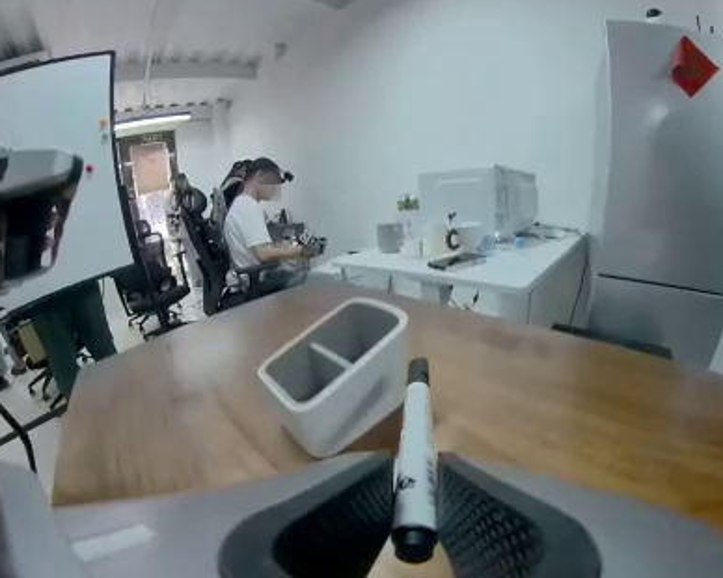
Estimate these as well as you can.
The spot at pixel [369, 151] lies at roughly 225 centimeters from the camera.
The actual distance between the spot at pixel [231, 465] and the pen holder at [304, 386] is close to 10 centimeters.
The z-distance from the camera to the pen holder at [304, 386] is 29 centimeters.
